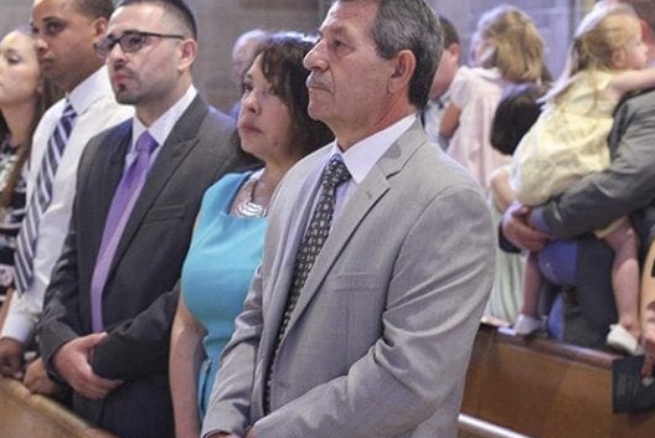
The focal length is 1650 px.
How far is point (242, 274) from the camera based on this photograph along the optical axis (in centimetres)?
380

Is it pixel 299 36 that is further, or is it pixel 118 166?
pixel 118 166

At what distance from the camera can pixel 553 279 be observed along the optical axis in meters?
5.62

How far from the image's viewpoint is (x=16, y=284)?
5.25m

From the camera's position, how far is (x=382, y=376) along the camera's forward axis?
9.77 ft

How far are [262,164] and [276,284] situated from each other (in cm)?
106

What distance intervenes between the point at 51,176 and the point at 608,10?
6.20ft

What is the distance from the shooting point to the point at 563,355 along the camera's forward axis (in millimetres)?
5319

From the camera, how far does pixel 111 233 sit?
445 cm

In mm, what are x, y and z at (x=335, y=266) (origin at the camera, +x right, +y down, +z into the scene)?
(15, 88, 3078)

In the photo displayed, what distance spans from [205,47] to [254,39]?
5.46 metres

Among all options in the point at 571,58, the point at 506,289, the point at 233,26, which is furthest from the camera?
the point at 233,26

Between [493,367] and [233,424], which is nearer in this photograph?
[233,424]

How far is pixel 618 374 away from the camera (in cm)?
482

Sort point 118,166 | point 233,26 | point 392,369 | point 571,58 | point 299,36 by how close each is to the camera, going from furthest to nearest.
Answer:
point 233,26, point 571,58, point 118,166, point 299,36, point 392,369

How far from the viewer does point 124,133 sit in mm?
4623

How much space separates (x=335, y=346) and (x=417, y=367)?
18cm

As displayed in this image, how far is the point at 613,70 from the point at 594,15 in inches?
7.8

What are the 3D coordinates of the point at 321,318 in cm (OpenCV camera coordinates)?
(-1, 18, 306)

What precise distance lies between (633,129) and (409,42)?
7.58 ft

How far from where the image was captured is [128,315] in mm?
4340

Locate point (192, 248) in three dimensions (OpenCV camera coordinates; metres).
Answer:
(-0.32, 0.07, 3.91)

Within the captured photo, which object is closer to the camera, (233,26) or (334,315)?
(334,315)
